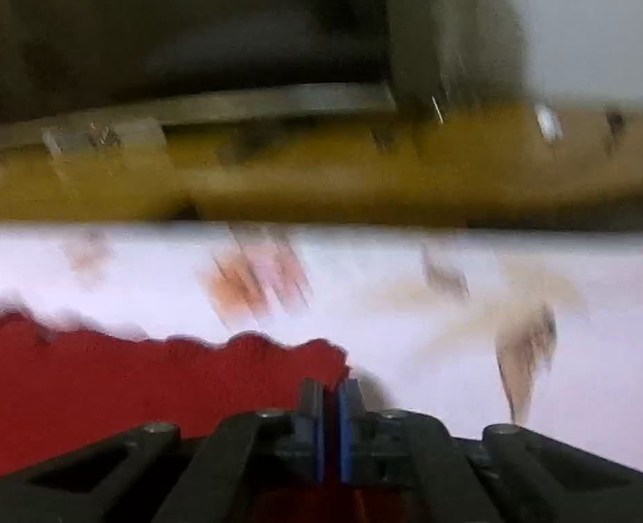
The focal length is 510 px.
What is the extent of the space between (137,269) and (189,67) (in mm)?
545

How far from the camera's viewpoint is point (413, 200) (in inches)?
23.00

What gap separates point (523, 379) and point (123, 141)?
853 millimetres

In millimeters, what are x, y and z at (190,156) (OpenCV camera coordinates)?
(-208, -168, 797)

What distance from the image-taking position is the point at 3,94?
2.895 feet

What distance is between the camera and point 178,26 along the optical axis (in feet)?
2.397

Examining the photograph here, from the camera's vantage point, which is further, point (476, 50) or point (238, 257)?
point (476, 50)

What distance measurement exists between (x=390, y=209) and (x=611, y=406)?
0.430 meters

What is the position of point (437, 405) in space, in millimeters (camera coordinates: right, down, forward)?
(47, 58, 201)

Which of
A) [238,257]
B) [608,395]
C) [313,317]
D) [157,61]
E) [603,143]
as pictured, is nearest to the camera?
[608,395]

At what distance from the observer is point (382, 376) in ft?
0.721

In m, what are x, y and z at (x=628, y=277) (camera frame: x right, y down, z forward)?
(0.173, 0.008, 0.256)

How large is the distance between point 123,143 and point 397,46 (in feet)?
1.677

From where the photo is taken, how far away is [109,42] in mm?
771

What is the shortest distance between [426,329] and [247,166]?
0.529 m

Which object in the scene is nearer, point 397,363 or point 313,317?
point 397,363

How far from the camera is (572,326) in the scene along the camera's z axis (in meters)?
0.229

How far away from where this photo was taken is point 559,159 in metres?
0.630

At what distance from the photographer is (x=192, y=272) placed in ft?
1.045

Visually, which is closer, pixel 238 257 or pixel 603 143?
pixel 238 257

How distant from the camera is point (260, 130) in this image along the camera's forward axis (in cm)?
82.0

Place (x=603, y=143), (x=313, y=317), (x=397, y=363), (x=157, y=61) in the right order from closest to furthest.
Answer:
(x=397, y=363) < (x=313, y=317) < (x=603, y=143) < (x=157, y=61)

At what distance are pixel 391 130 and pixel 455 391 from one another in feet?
2.036
